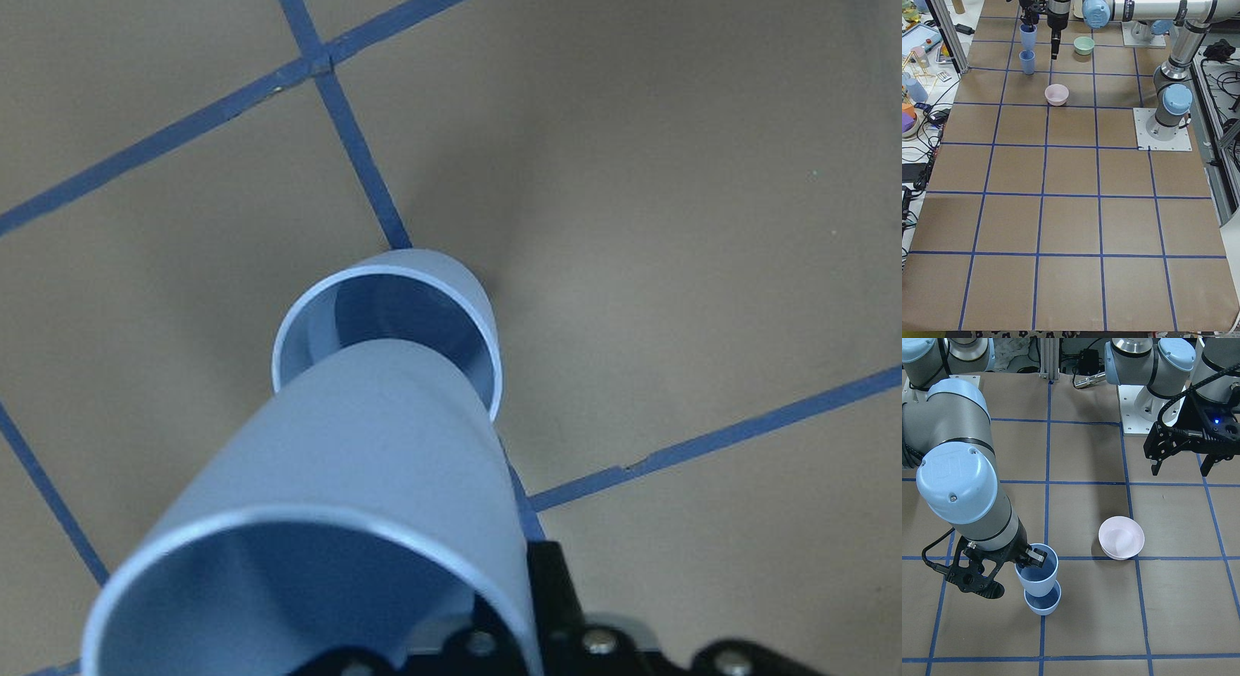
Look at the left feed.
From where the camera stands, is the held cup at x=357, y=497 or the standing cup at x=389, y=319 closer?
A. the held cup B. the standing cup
A
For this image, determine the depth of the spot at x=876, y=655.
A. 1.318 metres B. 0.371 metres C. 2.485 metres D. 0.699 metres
B
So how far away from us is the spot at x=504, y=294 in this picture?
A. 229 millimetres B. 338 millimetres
B
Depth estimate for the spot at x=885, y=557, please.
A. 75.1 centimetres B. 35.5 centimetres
B
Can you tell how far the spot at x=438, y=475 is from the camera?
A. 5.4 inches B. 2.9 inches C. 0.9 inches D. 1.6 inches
A
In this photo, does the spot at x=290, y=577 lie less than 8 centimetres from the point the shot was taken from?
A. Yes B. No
B
